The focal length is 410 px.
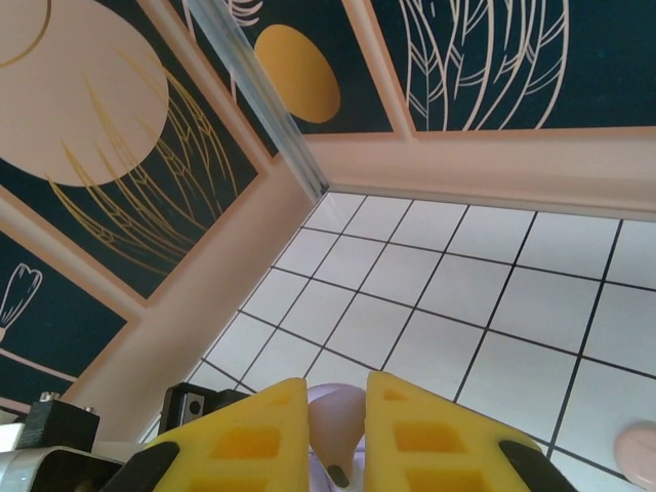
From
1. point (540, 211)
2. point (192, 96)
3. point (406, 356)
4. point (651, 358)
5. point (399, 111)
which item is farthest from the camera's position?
point (192, 96)

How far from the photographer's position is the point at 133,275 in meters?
0.641

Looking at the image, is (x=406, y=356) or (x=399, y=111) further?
(x=399, y=111)

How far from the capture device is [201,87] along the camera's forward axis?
0.671 metres

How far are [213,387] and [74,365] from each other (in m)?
0.206

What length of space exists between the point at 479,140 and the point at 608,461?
41.1 centimetres

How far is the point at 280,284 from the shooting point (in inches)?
27.98

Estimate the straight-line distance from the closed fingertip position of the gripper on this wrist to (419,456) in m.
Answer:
0.036

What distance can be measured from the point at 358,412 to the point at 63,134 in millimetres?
610

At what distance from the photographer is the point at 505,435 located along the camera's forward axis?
64 mm

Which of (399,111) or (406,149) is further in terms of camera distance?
(406,149)

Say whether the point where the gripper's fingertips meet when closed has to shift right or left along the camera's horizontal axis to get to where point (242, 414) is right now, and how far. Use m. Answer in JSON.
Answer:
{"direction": "left", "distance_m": 0.017}

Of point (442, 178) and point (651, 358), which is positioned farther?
point (442, 178)

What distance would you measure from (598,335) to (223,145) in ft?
2.044

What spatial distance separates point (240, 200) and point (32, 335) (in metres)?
0.385

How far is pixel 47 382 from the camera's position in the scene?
1.880 feet

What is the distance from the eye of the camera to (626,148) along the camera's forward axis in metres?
0.468

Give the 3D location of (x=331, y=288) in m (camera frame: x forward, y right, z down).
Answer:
(0.649, 0.006, 0.061)

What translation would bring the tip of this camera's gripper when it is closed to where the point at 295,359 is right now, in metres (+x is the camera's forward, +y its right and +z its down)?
(0.495, -0.048, 0.124)

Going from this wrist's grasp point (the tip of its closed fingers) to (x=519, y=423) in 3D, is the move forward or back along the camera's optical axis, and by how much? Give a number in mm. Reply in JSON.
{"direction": "forward", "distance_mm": 315}

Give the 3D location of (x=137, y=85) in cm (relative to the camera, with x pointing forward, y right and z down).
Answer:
(60.0, -28.4, -24.6)

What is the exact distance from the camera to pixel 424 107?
0.584 metres

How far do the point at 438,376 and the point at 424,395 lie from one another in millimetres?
430

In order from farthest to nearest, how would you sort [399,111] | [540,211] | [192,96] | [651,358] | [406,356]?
[192,96] > [399,111] > [540,211] > [406,356] > [651,358]

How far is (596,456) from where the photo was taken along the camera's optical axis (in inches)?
14.29

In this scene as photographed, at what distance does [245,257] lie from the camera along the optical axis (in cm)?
78.6

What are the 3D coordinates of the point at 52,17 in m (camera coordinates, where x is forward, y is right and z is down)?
(0.514, -0.352, -0.297)
